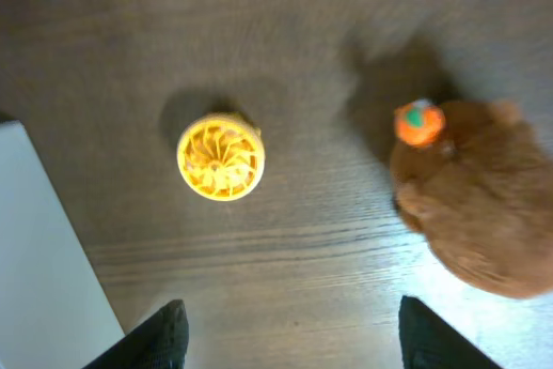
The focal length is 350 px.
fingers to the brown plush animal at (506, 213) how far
4.8 inches.

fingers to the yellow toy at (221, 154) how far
4.9 inches.

